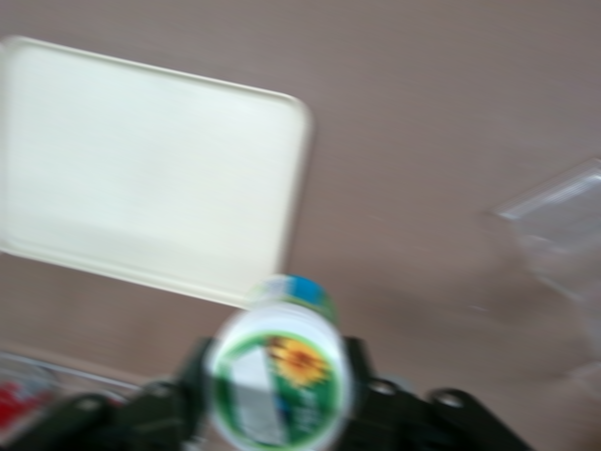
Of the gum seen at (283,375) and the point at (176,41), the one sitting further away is the point at (176,41).
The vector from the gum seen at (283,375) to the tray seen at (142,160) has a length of 40 centimeters.
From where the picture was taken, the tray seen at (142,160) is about 45 centimeters away.
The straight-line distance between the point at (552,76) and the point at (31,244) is 68 centimeters.
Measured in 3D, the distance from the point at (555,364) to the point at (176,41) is 62 centimeters.
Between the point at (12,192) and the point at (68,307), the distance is 17 centimeters.
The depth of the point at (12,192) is 46 centimeters.
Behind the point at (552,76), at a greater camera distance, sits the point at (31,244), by 7 centimeters.
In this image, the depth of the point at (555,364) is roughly 46 centimeters.
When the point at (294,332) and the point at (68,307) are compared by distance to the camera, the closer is the point at (294,332).
